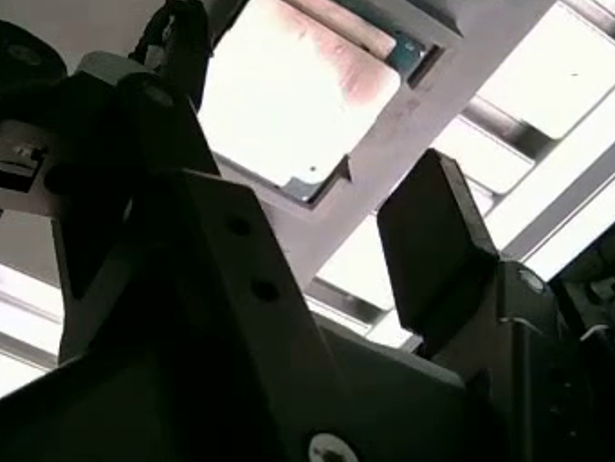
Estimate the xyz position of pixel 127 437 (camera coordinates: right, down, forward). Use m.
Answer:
(-0.017, 0.020, 0.069)

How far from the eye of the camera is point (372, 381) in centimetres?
8.9

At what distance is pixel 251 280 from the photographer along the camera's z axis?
0.083 meters

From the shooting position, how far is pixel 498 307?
0.114 metres

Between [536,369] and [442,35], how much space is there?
0.311ft

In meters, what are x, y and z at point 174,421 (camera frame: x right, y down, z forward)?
(-0.013, 0.019, 0.073)

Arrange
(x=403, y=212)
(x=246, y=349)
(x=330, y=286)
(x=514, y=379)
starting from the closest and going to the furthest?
(x=246, y=349), (x=514, y=379), (x=403, y=212), (x=330, y=286)

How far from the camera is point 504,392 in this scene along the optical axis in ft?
0.308

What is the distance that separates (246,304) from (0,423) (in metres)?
0.027

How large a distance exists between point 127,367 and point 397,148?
13.8 cm

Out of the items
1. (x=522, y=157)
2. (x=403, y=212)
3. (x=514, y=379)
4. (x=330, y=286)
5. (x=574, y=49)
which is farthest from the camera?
(x=330, y=286)

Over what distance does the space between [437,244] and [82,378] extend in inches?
3.29

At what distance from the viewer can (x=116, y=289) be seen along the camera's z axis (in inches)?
3.94

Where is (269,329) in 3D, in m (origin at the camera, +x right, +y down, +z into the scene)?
(-0.004, 0.010, 0.078)

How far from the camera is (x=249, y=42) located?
162 millimetres

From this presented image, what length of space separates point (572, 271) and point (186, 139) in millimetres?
1285

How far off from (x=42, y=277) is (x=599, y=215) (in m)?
0.177

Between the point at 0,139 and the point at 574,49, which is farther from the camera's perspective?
the point at 574,49

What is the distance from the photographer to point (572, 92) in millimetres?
201

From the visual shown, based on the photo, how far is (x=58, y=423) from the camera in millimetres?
66

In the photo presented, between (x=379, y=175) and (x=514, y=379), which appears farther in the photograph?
(x=379, y=175)

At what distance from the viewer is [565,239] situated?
233 millimetres

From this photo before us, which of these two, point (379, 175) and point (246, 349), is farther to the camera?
point (379, 175)
